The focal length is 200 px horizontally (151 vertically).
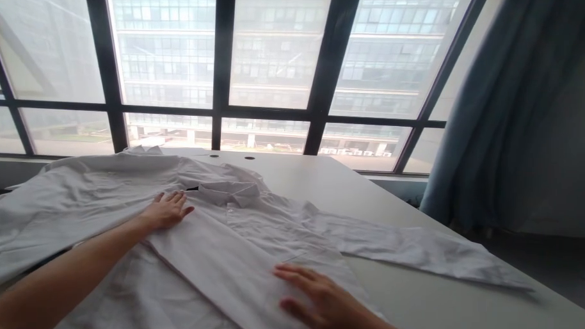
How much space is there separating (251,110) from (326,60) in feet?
2.31

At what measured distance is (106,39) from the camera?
1046 millimetres

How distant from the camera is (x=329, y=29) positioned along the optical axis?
4.829 feet

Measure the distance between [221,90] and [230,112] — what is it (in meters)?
0.22

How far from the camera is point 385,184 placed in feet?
7.17

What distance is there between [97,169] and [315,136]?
154.5cm

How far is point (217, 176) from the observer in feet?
2.19

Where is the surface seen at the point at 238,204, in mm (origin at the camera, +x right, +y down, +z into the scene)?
(-155, 153, 583)

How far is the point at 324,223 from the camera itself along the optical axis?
59.0 centimetres

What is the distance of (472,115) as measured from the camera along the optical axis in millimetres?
1808

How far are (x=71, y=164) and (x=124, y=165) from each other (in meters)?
0.17

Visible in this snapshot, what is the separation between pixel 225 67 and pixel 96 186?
1.31 meters

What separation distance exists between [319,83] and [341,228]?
1.41 m

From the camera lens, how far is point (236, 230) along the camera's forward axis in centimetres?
47.6

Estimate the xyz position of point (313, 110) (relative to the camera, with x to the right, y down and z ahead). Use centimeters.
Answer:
(15.1, -56.9, 167.8)

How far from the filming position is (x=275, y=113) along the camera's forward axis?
1600mm

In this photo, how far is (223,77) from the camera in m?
1.36

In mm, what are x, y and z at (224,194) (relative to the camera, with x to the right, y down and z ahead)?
(-206, 122, 598)
